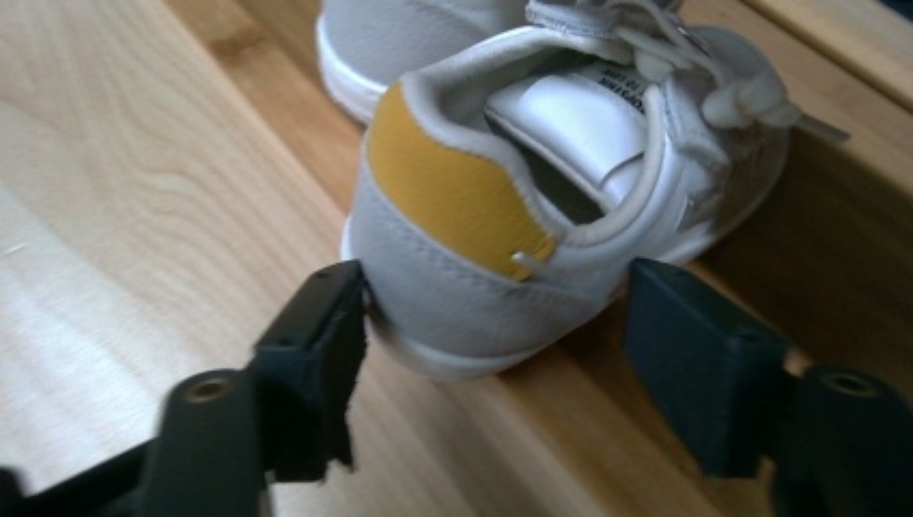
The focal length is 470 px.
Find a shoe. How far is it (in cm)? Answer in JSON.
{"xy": [576, 151], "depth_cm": 9.8}
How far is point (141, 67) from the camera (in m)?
0.175
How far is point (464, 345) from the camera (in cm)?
9.1
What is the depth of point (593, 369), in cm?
13.8
